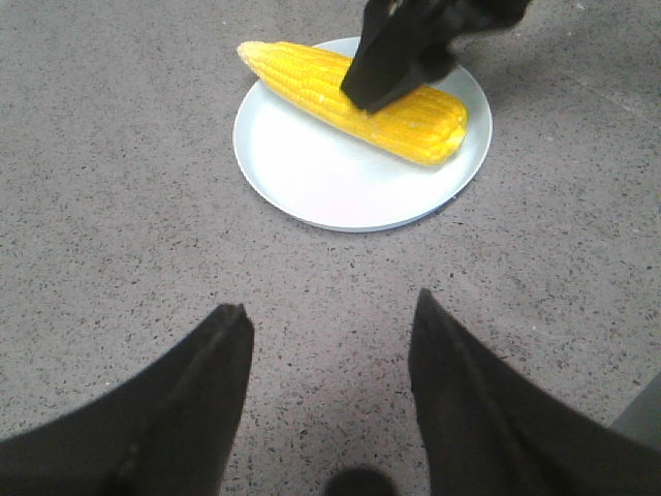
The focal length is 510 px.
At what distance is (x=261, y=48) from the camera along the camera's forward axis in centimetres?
38.4

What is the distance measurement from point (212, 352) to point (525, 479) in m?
0.056

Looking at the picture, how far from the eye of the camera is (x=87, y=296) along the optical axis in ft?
1.074

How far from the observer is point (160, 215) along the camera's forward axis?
0.358 meters

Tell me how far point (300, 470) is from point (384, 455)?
44 mm

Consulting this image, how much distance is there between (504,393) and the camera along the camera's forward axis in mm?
82

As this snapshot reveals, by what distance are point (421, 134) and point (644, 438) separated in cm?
20.5

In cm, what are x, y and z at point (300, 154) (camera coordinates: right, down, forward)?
(-2.3, -5.2, 37.3)

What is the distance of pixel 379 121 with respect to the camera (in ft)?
1.101

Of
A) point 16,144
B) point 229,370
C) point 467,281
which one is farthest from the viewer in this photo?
point 16,144

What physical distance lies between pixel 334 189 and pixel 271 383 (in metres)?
0.137

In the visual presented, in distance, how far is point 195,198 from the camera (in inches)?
14.32

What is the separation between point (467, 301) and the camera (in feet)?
0.992

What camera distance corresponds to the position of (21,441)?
0.218ft

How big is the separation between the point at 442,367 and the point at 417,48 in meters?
0.199

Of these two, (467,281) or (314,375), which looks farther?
(467,281)

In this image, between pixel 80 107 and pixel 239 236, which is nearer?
pixel 239 236

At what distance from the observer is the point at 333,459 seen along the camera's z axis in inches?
10.31

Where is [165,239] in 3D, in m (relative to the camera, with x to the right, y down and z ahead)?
(-0.113, 0.010, 0.346)

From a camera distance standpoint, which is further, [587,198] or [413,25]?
[587,198]

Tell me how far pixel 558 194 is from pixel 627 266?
61 mm

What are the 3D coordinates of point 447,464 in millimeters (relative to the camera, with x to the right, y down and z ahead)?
(22, 45, 96)

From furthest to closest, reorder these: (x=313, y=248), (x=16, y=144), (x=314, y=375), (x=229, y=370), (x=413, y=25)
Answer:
(x=16, y=144), (x=313, y=248), (x=314, y=375), (x=413, y=25), (x=229, y=370)
